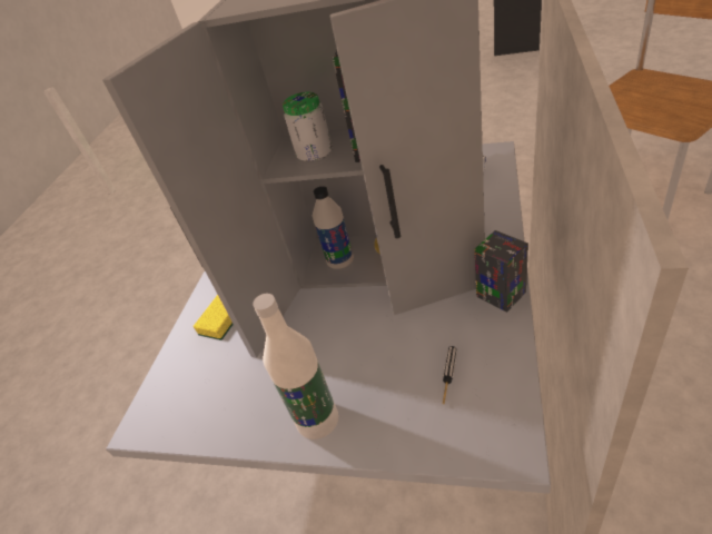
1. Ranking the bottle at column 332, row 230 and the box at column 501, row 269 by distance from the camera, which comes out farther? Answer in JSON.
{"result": "bottle"}
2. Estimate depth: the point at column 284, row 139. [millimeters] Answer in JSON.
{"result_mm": 1043}
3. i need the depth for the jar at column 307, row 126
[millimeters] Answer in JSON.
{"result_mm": 898}
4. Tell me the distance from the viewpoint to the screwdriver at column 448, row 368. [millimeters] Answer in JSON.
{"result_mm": 881}
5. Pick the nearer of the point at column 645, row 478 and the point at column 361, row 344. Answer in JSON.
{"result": "point at column 361, row 344"}
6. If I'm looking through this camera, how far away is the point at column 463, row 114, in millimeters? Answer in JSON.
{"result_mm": 770}
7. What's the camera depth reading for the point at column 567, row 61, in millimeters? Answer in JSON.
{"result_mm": 838}
